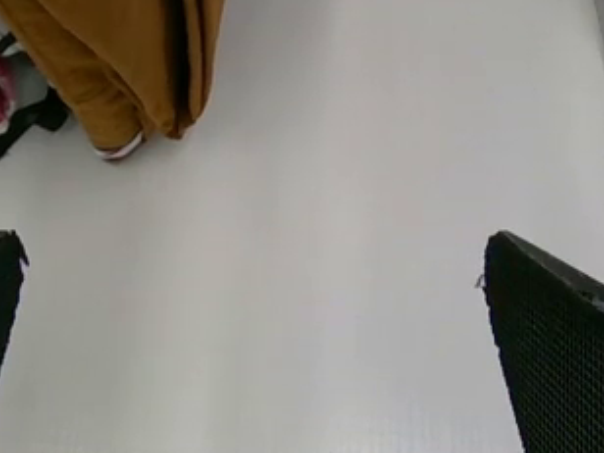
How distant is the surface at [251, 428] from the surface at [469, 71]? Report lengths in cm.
Around 24.8 cm, point to point.

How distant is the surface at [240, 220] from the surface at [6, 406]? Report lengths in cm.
Around 15.5 cm, point to point.

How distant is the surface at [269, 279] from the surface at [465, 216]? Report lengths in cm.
Around 11.7 cm, point to point.

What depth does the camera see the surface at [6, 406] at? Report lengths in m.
Its depth is about 0.397 m.

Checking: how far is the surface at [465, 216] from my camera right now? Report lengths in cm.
Its depth is about 44.4 cm.

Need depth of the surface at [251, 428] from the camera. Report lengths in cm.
Roughly 40.1 cm from the viewpoint.

